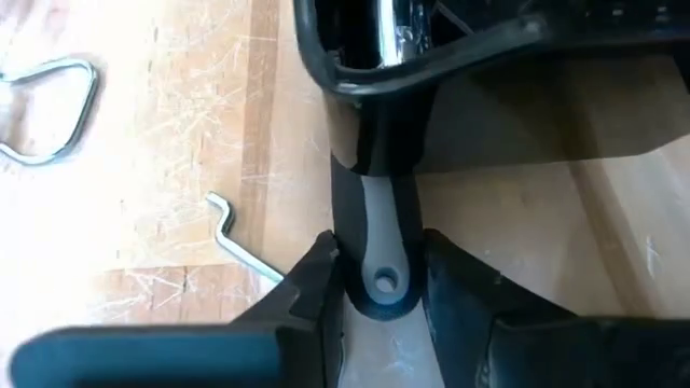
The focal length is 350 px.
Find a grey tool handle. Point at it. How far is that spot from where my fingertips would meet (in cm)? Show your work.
Where the fingertips would meet: at (377, 251), depth ≈ 10.9 cm
Grey tool handle: at (380, 253), depth ≈ 8.9 cm
Ahead = object depth − fingertip depth = 8.9 − 10.9 = -2.0 cm
Right of the fingertips ≈ -0.1 cm
Down from the fingertips ≈ -0.3 cm
Distance = √(ahead² + right² + down²) = √((-2.0)² + (-0.1)² + (-0.3)²) = 2.0 cm
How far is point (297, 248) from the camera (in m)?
0.11
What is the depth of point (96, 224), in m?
0.11
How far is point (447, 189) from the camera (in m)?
0.12
